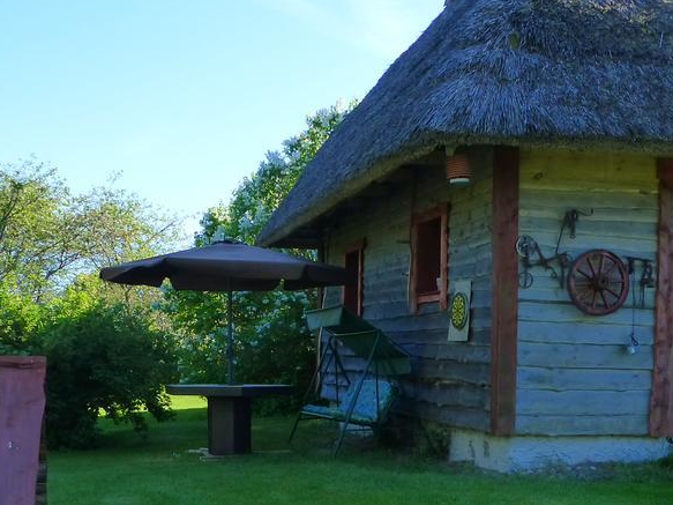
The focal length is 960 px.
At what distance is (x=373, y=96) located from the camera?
12704 mm

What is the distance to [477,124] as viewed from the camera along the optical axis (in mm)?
7013

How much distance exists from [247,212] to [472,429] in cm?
1213

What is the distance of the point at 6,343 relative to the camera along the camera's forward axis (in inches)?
424

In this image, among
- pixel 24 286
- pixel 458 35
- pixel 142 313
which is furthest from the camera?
pixel 24 286

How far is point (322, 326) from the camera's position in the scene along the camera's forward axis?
9507mm

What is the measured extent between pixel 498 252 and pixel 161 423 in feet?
23.2

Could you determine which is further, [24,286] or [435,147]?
[24,286]

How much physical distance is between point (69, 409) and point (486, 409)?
4.87m

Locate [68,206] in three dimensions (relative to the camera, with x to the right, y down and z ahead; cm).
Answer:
(-870, -149, 3088)

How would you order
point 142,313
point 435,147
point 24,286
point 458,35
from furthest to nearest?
point 24,286 > point 142,313 > point 458,35 > point 435,147

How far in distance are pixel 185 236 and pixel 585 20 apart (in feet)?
92.1

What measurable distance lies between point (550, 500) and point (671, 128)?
296 cm

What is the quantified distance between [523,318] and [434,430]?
179 cm

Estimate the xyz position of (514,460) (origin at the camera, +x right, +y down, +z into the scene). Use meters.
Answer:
(1.39, 1.63, 7.46)

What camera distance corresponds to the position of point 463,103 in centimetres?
721

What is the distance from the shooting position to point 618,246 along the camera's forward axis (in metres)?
7.80

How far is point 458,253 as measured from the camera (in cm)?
859

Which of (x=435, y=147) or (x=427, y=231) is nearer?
(x=435, y=147)

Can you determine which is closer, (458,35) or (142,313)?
(458,35)

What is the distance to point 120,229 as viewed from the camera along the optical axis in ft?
104

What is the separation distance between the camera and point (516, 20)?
26.4 feet

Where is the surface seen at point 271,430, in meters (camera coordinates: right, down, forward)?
(-0.82, 2.27, 12.03)
